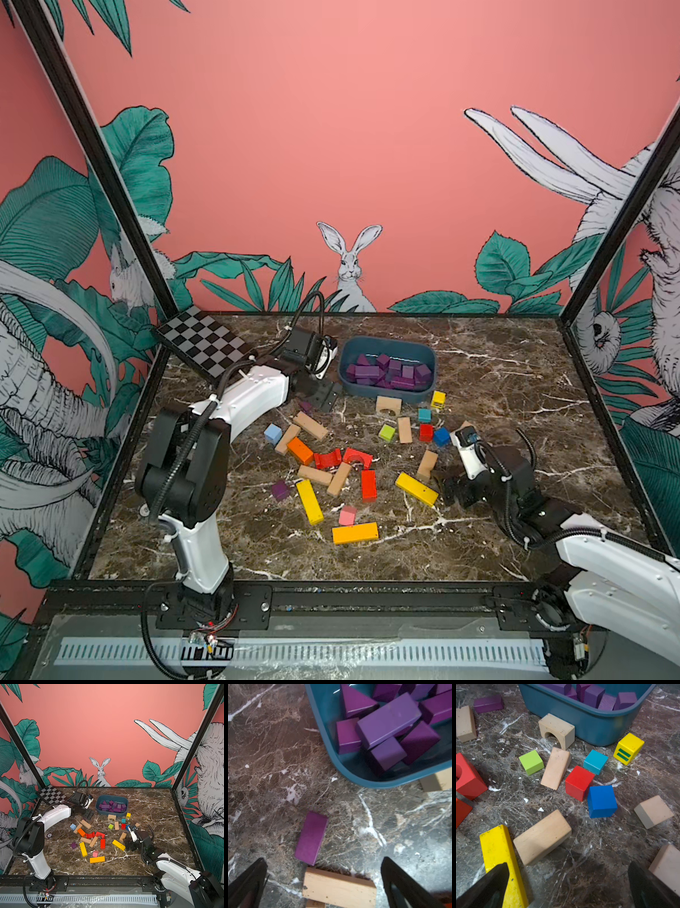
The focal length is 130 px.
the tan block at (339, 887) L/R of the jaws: right
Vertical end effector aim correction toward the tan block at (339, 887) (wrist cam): down
